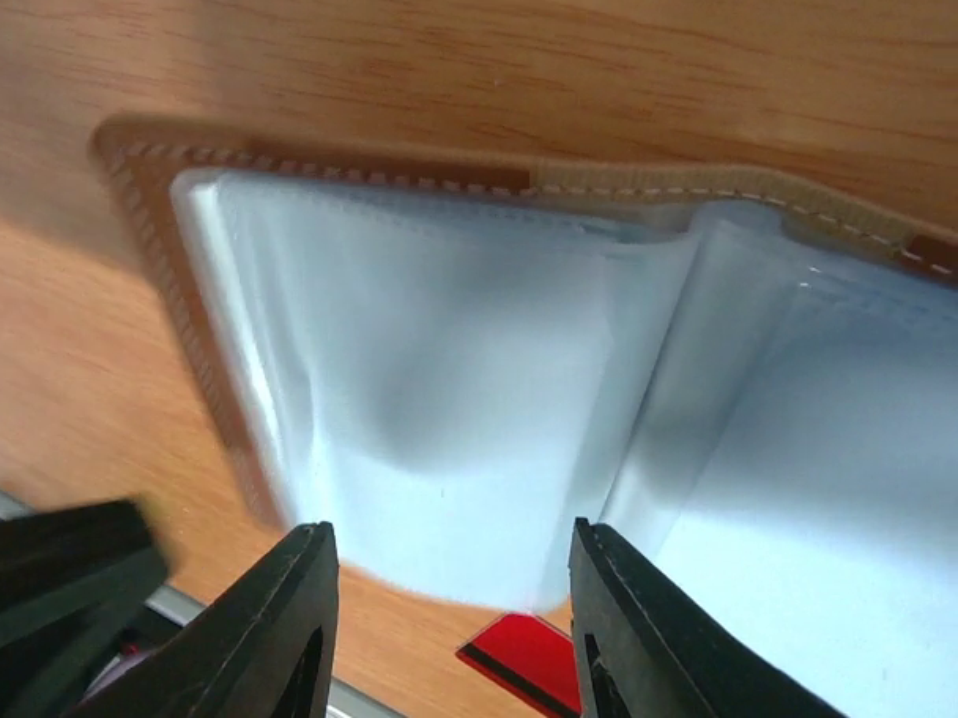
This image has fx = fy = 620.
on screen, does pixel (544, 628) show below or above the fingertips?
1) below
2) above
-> 1
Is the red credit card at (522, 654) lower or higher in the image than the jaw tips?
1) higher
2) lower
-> 2
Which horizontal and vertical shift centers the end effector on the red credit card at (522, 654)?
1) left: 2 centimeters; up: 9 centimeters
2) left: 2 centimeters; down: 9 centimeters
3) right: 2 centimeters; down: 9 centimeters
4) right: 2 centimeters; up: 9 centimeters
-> 3
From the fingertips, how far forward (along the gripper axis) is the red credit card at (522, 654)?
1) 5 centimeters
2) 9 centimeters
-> 1
